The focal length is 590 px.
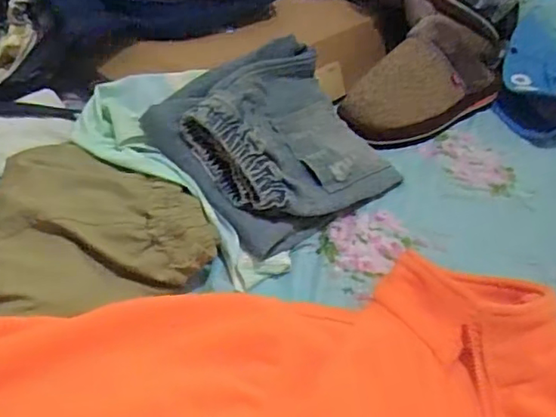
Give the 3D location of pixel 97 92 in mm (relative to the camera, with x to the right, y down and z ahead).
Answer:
(-191, -123, 612)

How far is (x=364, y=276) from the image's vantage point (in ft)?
1.908

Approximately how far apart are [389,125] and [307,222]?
24.7cm

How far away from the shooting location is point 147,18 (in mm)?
701

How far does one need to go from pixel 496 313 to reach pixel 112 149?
383mm

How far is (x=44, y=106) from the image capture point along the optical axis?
0.644 metres

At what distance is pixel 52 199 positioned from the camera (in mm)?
498

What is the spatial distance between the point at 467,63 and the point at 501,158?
131 mm

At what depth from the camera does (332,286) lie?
0.557 meters

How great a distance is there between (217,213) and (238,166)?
49 mm

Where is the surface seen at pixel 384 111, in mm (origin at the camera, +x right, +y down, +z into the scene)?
(136, -125, 766)

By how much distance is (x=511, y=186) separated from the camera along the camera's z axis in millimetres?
733

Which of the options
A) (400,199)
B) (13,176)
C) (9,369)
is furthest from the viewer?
(400,199)

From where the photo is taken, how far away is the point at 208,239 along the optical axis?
20.60 inches

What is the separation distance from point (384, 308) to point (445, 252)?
137 millimetres

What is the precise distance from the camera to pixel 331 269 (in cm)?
56.7

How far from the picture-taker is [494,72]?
863 millimetres

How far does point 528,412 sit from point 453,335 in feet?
0.258

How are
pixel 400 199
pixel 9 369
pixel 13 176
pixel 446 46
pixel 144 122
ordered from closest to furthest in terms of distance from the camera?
pixel 9 369, pixel 13 176, pixel 144 122, pixel 400 199, pixel 446 46

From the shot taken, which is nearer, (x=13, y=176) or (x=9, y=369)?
(x=9, y=369)

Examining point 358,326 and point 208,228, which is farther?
point 208,228

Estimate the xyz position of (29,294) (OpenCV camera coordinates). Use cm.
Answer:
(-19.5, 6.8, 45.0)
